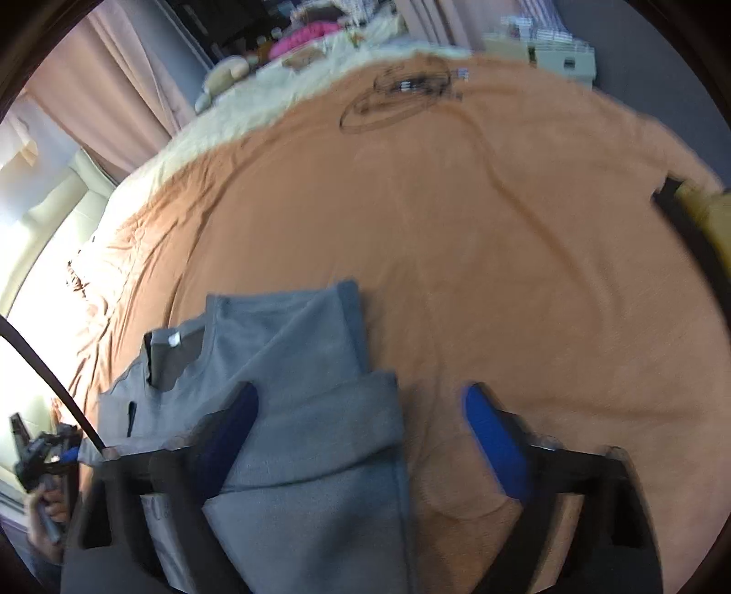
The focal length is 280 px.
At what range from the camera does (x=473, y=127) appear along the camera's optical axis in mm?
367

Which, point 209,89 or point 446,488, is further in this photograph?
point 209,89

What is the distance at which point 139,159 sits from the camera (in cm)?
105.0

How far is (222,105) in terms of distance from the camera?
2.895ft

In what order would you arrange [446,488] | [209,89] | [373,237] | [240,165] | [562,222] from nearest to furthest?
[446,488] → [562,222] → [373,237] → [240,165] → [209,89]

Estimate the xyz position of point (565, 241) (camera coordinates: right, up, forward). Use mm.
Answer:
(195, 66, 224)

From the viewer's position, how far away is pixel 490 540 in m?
0.136

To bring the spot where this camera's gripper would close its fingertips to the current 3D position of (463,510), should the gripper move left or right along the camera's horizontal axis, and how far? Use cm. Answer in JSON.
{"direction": "right", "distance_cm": 6.7}

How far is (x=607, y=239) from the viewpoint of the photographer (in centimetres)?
20.3

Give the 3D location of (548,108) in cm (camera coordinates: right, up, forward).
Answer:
(31.6, 34.5, 32.7)

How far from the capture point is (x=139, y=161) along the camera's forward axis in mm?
1061

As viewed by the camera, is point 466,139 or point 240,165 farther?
point 240,165

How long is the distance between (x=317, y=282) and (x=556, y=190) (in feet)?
0.985

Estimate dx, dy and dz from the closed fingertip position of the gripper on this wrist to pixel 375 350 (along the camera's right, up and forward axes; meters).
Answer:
(0.009, 0.001, 0.121)

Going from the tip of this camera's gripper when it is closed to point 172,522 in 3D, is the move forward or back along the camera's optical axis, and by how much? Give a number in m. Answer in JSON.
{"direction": "back", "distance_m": 0.088}

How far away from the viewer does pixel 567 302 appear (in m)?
0.199

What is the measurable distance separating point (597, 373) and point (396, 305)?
0.188m

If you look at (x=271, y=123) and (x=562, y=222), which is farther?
(x=271, y=123)

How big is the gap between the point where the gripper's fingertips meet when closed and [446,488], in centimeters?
11.1

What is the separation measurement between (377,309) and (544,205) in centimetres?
21.4

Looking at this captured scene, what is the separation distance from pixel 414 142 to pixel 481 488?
45.8cm

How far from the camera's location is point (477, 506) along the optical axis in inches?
6.02

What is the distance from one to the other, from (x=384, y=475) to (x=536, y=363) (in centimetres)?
13.9

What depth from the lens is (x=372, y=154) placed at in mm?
427

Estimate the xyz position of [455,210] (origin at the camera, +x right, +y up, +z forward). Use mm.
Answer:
(103, 111, 301)

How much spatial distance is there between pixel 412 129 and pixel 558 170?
0.857 feet

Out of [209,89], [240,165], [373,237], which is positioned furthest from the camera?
[209,89]
